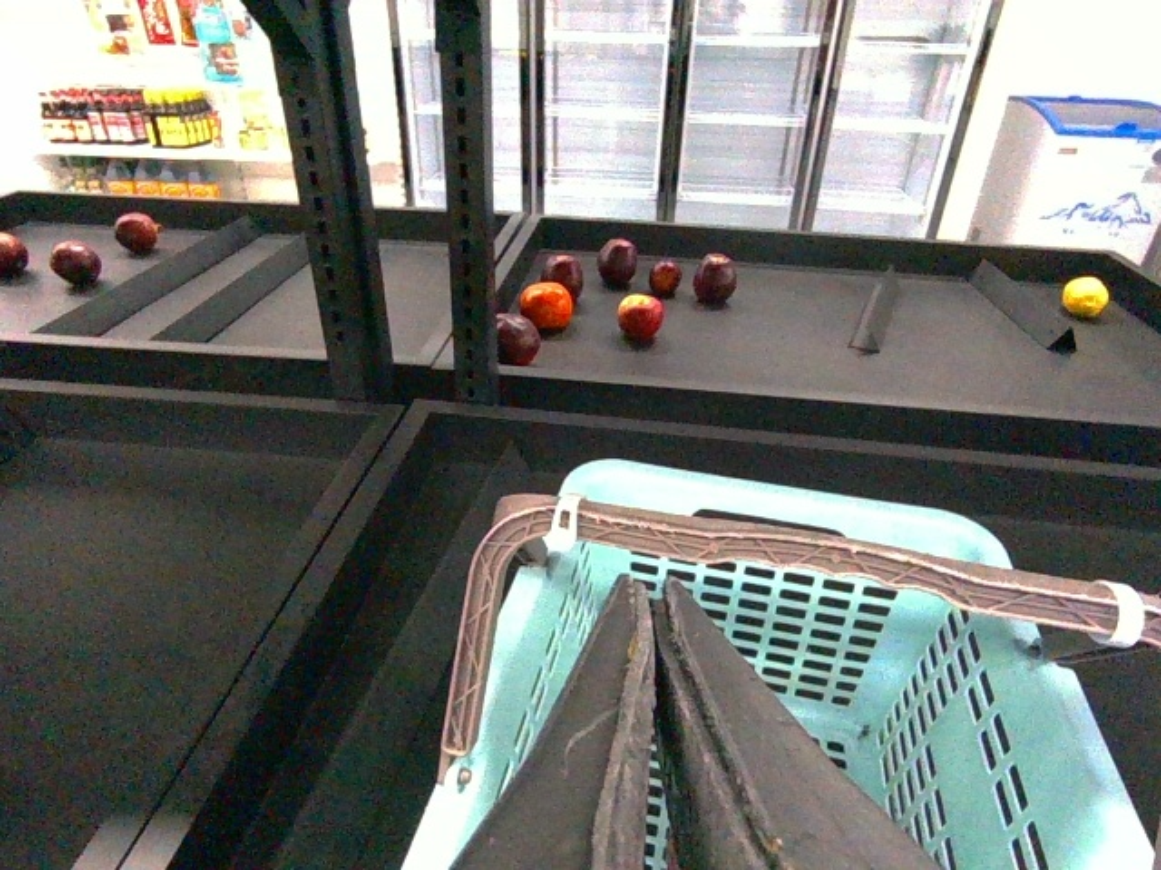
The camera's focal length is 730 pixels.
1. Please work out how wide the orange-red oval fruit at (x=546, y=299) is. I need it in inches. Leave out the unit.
3.4
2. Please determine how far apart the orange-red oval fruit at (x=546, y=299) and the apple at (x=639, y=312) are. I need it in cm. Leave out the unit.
15.0
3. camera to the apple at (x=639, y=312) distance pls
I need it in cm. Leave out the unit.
116.2
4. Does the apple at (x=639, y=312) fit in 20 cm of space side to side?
Yep.
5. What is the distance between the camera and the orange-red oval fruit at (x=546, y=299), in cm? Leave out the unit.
117.0
